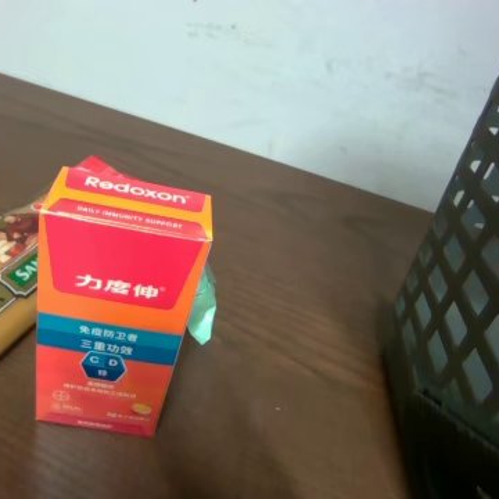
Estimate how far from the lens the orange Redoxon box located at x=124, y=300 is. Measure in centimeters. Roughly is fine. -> From the viewpoint of this photo, the orange Redoxon box located at x=124, y=300 is 20 cm away.
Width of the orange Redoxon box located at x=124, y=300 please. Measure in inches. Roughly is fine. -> A gripper closing on the orange Redoxon box located at x=124, y=300 needs an opening of about 3 in.
